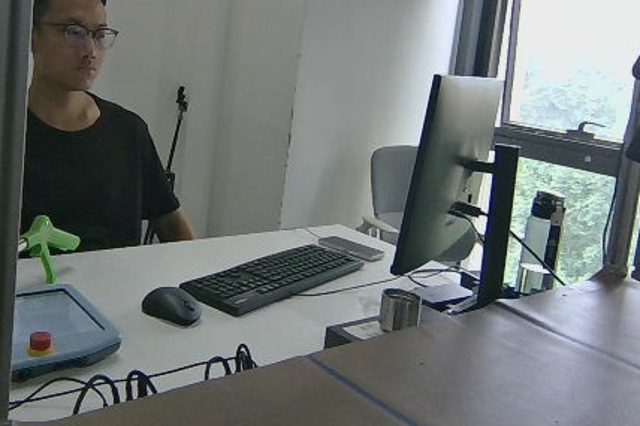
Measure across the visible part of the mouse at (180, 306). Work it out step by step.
Actual span ≈ 9.5 cm
Endpoints: (146, 295), (200, 313)
Apparent span = sqrt((200 - 146)^2 + (313 - 295)^2) = 57 px
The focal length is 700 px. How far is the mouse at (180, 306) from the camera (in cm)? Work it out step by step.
Distance from the camera = focal length * actual span / apparent span = 700 * 9.5 / 57 = 116.7 cm
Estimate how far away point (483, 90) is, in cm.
126.8
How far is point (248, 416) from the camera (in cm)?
68.7
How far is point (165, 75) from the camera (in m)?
2.92
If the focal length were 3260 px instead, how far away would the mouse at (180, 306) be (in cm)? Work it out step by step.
Distance from the camera = focal length * actual span / apparent span = 3260 * 9.5 / 57 = 543.3 cm
